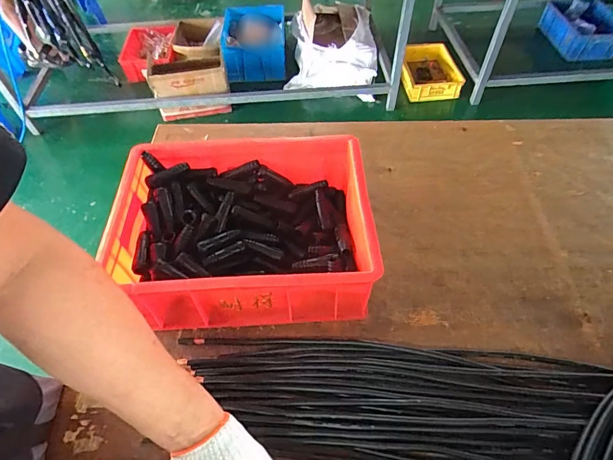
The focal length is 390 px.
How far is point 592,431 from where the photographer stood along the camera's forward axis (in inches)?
19.75

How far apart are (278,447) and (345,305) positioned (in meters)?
0.220

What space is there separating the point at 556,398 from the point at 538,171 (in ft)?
1.574

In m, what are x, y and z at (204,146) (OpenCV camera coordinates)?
(-0.185, -0.150, 0.710)

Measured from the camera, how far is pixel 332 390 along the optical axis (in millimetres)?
569

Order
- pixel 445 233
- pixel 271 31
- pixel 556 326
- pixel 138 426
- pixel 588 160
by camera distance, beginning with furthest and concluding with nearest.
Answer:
pixel 271 31 > pixel 588 160 > pixel 445 233 > pixel 556 326 > pixel 138 426

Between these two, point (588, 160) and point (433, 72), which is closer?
point (588, 160)

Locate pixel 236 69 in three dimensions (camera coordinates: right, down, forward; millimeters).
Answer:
(-391, -902, 2204)

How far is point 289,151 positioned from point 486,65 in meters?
1.661

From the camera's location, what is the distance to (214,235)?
0.660 m

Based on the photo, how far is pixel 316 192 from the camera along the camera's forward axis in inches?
28.07

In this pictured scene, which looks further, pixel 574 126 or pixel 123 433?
pixel 574 126

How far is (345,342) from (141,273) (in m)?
0.337

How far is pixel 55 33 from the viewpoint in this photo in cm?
149.6

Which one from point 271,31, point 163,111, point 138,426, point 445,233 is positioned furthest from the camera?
point 271,31

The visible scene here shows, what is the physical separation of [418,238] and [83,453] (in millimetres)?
631

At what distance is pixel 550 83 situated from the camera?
6.694ft

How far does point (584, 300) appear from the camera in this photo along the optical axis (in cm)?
65.6

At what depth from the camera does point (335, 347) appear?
2.012 feet

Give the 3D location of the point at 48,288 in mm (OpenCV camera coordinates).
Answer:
(-218, 49, 332)

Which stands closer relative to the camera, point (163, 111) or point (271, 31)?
point (163, 111)

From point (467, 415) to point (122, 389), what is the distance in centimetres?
43.6

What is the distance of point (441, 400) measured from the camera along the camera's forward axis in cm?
55.5
